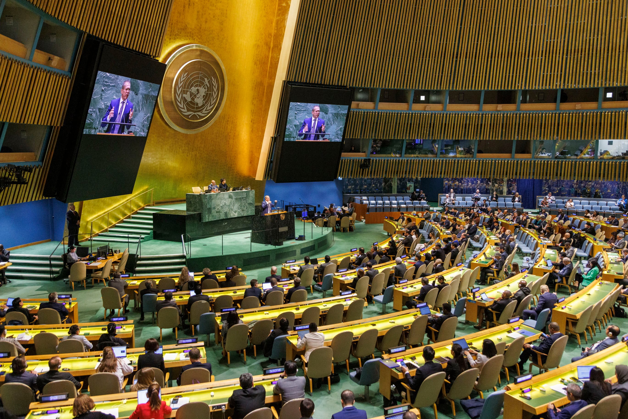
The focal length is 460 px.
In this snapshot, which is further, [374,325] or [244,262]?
[244,262]

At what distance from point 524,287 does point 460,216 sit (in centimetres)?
1539

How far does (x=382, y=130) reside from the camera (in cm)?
2700

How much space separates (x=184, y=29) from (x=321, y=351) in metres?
15.4

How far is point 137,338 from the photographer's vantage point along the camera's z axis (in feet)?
29.6

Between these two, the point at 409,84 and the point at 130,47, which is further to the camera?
the point at 409,84

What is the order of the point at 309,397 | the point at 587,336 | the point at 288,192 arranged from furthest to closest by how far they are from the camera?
the point at 288,192 → the point at 587,336 → the point at 309,397

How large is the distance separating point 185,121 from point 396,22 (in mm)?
13336

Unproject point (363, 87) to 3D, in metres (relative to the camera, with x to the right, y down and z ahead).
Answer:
(2.93, -7.15, 27.03)

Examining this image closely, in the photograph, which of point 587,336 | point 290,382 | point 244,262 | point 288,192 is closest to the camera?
point 290,382

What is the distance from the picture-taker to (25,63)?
11641 millimetres

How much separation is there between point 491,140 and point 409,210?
7.97 metres

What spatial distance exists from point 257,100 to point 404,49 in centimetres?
919

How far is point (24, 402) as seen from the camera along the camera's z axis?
5.35 meters

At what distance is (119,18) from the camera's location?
13.8 meters

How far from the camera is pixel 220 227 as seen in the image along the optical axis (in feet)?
56.1

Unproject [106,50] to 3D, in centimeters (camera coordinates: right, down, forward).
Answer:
(-606, -464, 1344)

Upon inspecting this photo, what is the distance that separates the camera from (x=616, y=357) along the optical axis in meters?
6.44

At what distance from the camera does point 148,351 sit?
6078 mm

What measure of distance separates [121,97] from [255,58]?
8615 mm

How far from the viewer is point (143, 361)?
237 inches

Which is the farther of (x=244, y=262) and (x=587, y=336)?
(x=244, y=262)

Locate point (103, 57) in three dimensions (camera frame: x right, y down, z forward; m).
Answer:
(-6.15, -4.42, 13.41)
